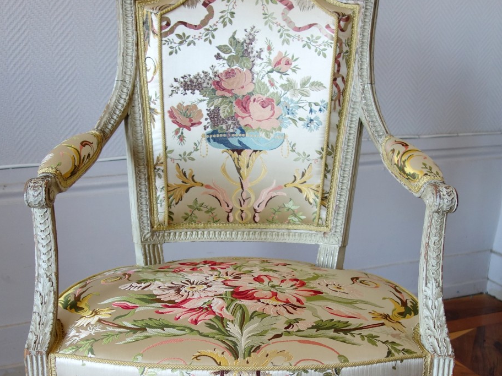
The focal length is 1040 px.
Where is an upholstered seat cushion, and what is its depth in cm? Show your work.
Pixel: (238, 342)
Opposite edges: (58, 342), (418, 342)
Apparent span = 418 − 58 = 360 px
Actual span ≈ 51.8 cm
Distance from the camera = focal length × actual span ÷ apparent span = 1040 × 51.8 ÷ 360 = 149.6 cm
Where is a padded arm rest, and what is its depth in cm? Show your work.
Pixel: (72, 158)
Opposite edges: (39, 174), (103, 134)
Apparent span = √((103 − 39)² + (174 − 134)²) = 75 px
Actual span ≈ 11.6 cm
Distance from the camera = focal length × actual span ÷ apparent span = 1040 × 11.6 ÷ 75 = 160.9 cm
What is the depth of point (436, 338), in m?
1.521
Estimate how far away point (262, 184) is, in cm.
182.1
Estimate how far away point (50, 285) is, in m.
1.525
